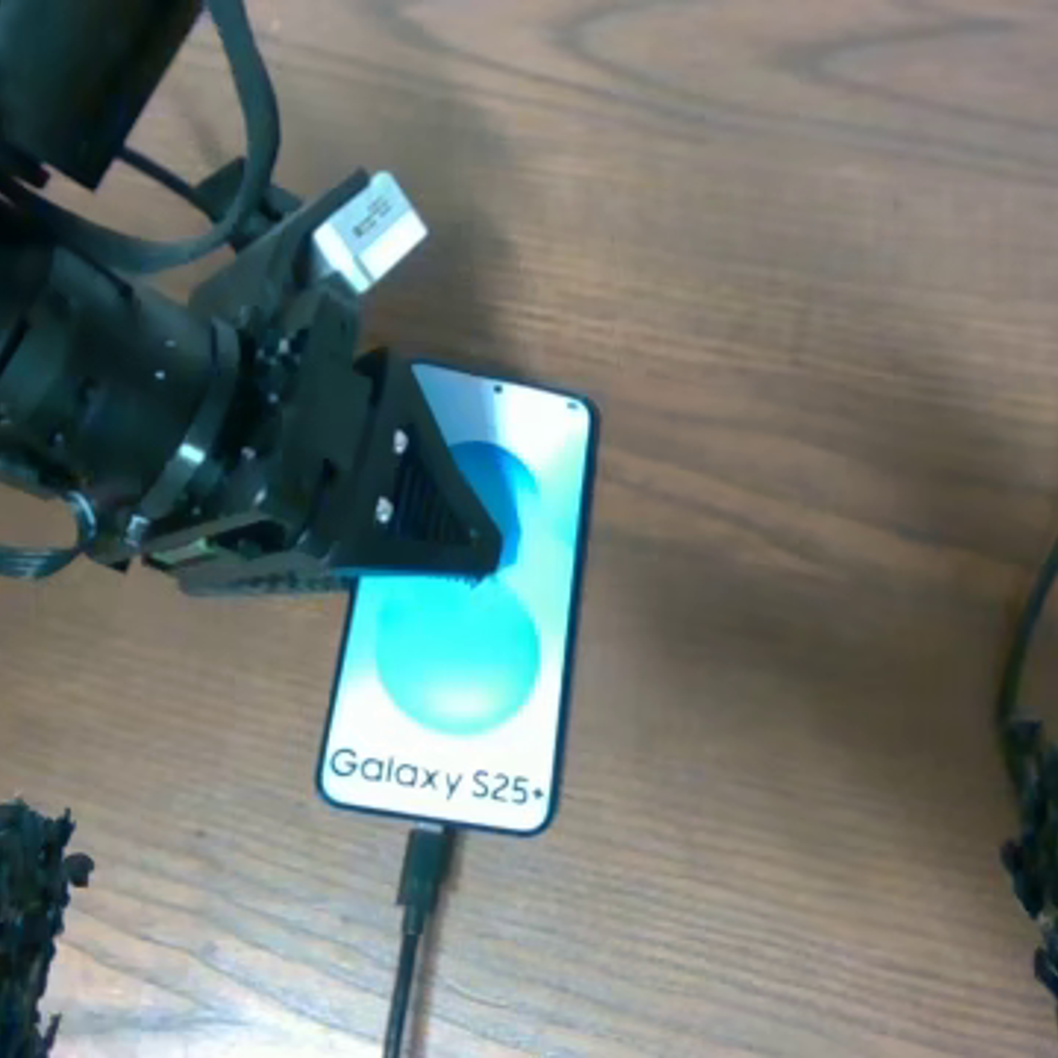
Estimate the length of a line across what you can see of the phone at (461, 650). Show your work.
Real span ≈ 15.7 cm
Endpoints: (433, 819), (506, 381)
Span in pixels = √((506 − 433)² + (819 − 381)²) = 444 px
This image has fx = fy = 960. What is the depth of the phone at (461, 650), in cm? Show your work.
Depth = focal length × real span ÷ span in pixels = 960 × 15.7 ÷ 444 = 33.9 cm
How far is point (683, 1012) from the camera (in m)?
0.282
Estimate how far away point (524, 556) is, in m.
0.328
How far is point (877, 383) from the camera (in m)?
0.362
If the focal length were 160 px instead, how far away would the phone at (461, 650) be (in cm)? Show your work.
Depth = focal length × real span ÷ span in pixels = 160 × 15.7 ÷ 444 = 5.7 cm
